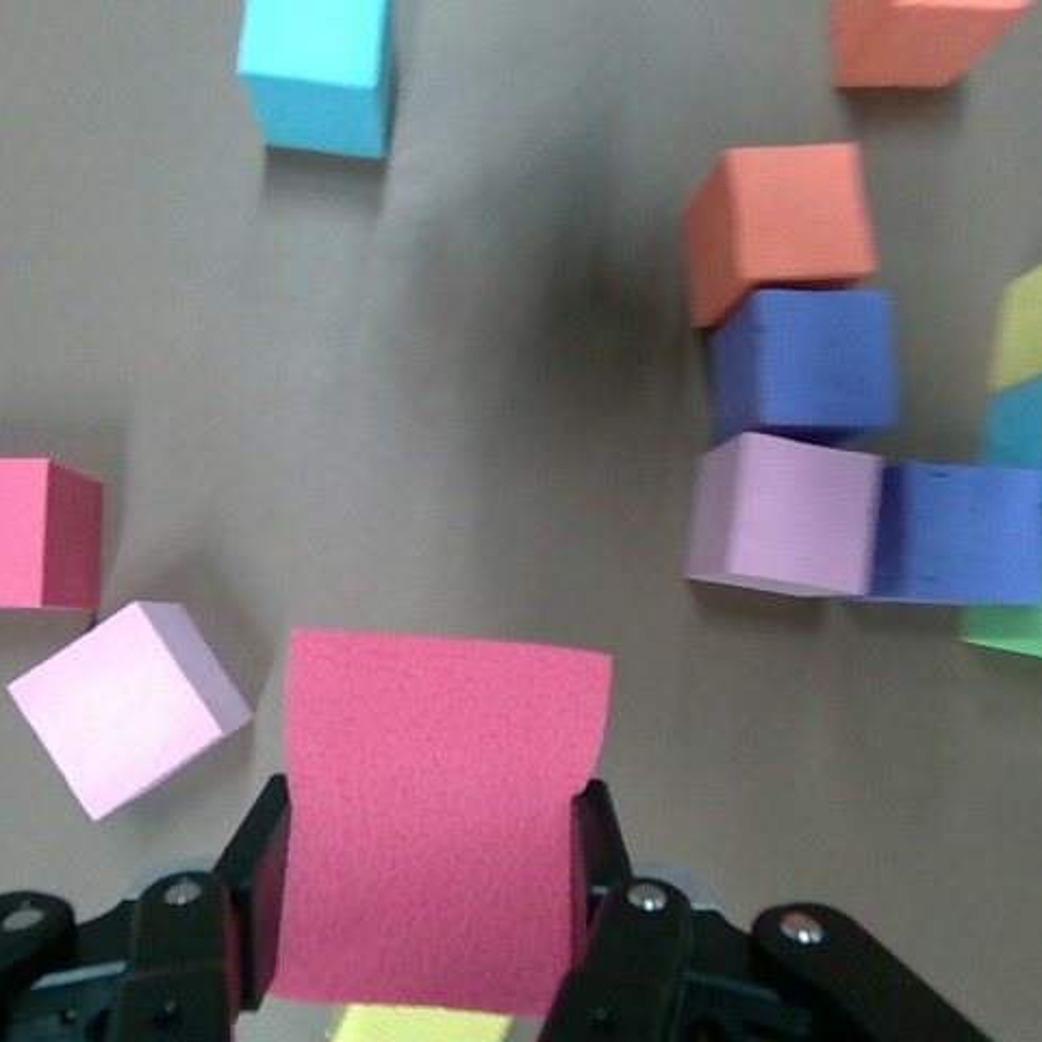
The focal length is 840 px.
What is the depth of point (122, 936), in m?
0.114
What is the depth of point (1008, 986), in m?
0.398
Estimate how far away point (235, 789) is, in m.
0.386
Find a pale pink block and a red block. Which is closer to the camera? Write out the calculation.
Pale pink block: at (137, 695), depth ≈ 32.9 cm
Red block: at (778, 215), depth ≈ 36.2 cm
Comparison: 32.9 < 36.2
Closer: pale pink block
